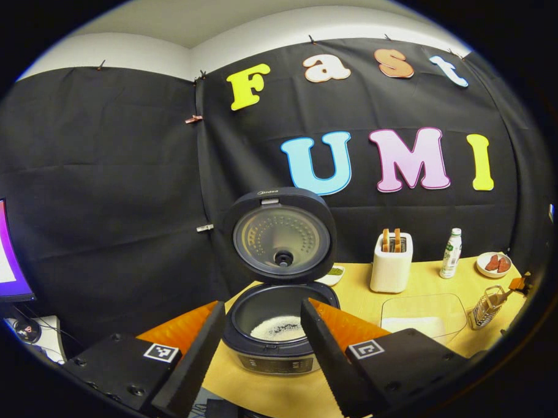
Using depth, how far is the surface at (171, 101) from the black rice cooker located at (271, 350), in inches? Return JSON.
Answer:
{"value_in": 52.0}
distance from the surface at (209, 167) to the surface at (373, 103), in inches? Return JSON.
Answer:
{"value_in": 37.7}
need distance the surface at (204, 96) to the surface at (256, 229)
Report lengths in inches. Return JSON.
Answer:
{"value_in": 44.5}
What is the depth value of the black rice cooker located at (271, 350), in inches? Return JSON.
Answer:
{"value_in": 9.1}
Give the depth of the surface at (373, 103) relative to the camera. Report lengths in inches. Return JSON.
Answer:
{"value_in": 27.2}
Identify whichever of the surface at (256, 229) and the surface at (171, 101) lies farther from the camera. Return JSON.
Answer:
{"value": "surface at (171, 101)"}
